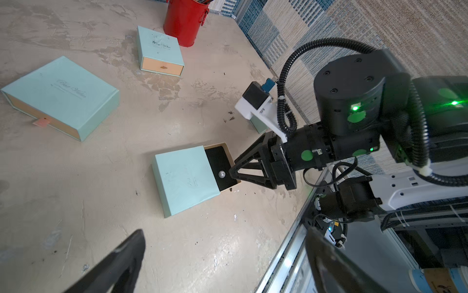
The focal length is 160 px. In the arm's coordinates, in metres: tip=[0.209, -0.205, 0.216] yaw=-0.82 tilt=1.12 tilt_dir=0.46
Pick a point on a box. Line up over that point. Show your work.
Box: pixel (61, 94)
Going straight down, the gripper lands at: (158, 247)
Error right in the picture ≈ -0.171 m
Error up in the picture ≈ 0.164 m
Picture right, in the arm's axes = (cos(yaw), sin(yaw)) = (cos(-0.82), sin(-0.82)) = (0.682, -0.731)
Picture up, in the arm's axes = (-sin(yaw), cos(yaw)) = (0.731, 0.682)
Move = error right × picture right + error up × picture up = -0.171 × (0.682, -0.731) + 0.164 × (0.731, 0.682) = (0.003, 0.237) m
Target = tip + move = (0.209, -0.205) + (0.003, 0.237) = (0.212, 0.032) m
Length of the move = √(0.003² + 0.237²) = 0.237 m
Lined up before the move (within 0.02 m)? 0.237 ≥ 0.02, so no
